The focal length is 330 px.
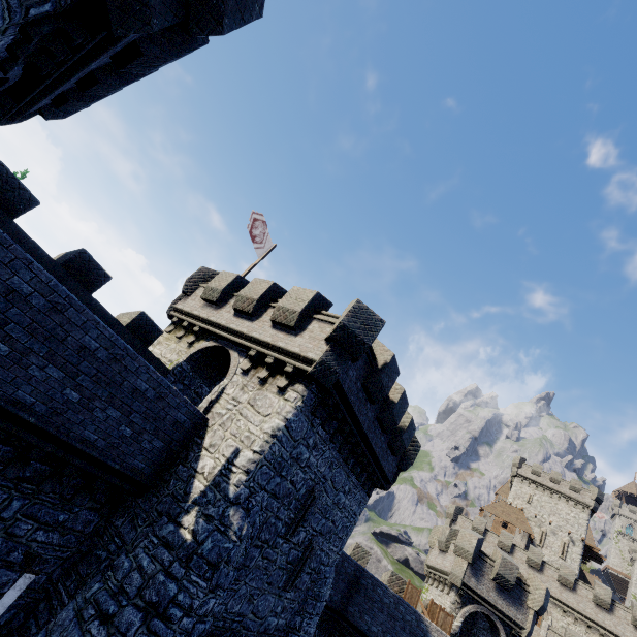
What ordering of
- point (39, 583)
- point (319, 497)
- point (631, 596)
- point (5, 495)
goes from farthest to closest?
point (631, 596), point (319, 497), point (39, 583), point (5, 495)

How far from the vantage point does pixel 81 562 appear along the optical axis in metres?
9.37

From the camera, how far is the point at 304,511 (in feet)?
39.6

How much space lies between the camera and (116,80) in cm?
872

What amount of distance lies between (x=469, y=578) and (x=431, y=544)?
218 inches

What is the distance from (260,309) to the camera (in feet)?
46.8

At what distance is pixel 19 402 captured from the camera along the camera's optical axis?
24.0ft

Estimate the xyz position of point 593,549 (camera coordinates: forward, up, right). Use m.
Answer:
(46.80, -32.91, 38.96)

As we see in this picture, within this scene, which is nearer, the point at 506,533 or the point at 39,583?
the point at 39,583

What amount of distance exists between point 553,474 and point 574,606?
21.6 meters

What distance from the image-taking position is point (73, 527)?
364 inches

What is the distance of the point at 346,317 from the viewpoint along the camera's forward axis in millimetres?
11420

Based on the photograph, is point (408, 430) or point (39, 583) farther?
point (408, 430)

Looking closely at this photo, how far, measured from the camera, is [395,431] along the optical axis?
1612cm

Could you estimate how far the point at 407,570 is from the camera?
75.3 meters

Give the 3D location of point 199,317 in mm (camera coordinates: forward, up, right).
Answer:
(15464, 22, -5577)

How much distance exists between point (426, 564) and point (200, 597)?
89.5 ft

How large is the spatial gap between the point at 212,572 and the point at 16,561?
497 centimetres

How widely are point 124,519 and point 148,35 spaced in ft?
41.1

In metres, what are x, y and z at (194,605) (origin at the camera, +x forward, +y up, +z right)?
(8.16, -7.17, -3.10)

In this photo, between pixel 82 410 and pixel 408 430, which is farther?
pixel 408 430

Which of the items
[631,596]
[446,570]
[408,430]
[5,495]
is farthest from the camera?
[631,596]

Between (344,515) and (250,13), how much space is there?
57.2 ft
